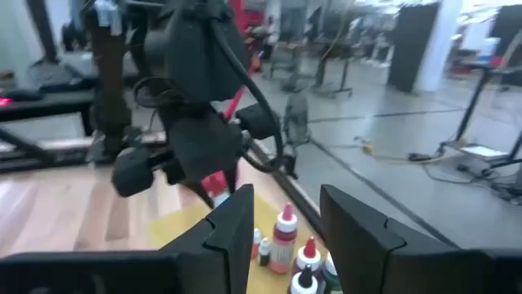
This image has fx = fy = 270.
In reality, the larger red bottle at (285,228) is 0.030 meters wide.
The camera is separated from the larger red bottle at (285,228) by 0.373 meters.
